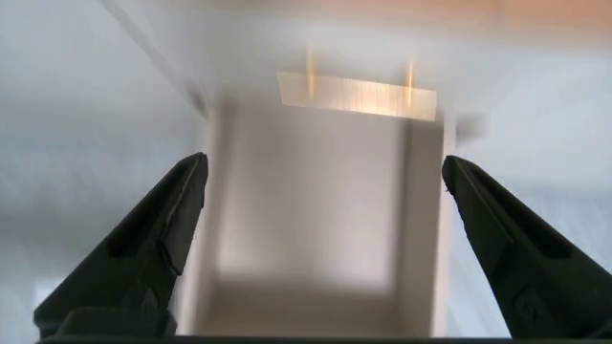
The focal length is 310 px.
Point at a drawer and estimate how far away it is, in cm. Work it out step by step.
Location: (316, 220)
Edge pixels: (210, 213), (439, 222)
Size in the image = √((439 − 210)² + (222 − 213)²) = 229 px
True size ≈ 34.3 cm
Depth = focal length × true size ÷ size in the image = 310 × 34.3 ÷ 229 = 46.4 cm
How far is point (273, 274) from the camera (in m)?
0.509
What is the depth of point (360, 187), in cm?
51.8
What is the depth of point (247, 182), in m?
0.512
